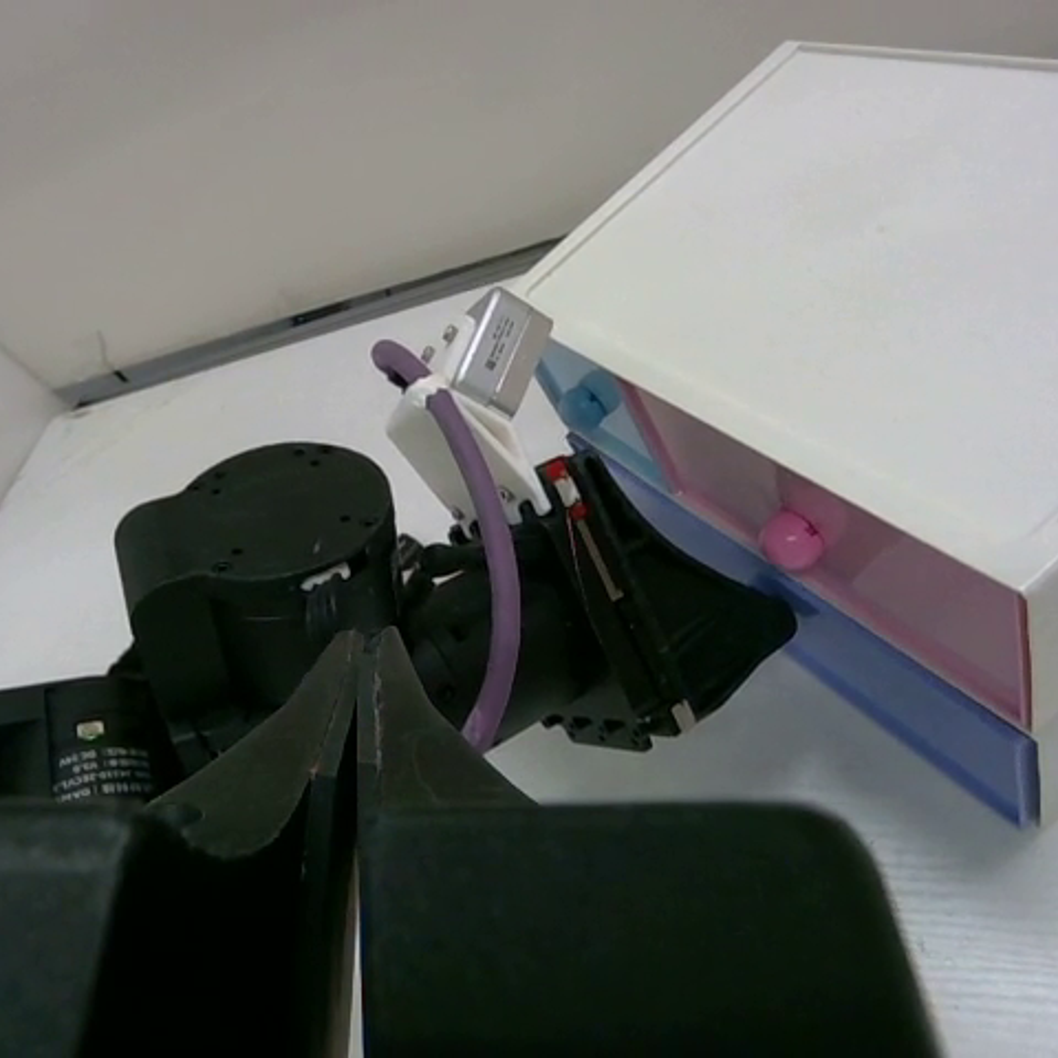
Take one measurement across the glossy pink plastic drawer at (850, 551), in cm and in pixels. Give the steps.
Actual span ≈ 14.7 cm
Endpoints: (630, 408), (1026, 665)
Span in pixels = √((1026 − 630)² + (665 − 408)²) = 472 px
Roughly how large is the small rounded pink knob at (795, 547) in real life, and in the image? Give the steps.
Actual span ≈ 1.9 cm
Endpoints: (768, 520), (812, 564)
Span in pixels = √((812 − 768)² + (564 − 520)²) = 62 px
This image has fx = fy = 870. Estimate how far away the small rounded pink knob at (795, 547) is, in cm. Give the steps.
Distance = focal length × actual span ÷ span in pixels = 870 × 1.9 ÷ 62 = 26.7 cm
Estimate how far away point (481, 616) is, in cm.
26.7
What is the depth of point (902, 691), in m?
0.311
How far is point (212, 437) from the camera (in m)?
0.761
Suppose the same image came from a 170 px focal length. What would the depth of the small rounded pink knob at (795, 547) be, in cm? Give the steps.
Distance = focal length × actual span ÷ span in pixels = 170 × 1.9 ÷ 62 = 5.2 cm
